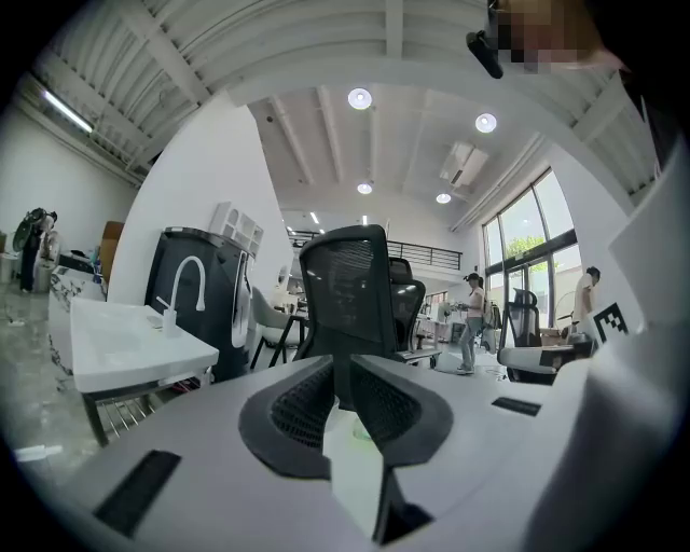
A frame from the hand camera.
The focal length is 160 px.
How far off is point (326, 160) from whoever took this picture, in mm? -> 5465
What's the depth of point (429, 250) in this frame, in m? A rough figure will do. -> 5.67
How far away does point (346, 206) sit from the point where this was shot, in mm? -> 6434
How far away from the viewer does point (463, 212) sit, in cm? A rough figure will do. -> 518
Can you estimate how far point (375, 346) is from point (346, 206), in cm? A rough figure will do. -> 675
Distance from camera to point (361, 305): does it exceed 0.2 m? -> Yes.
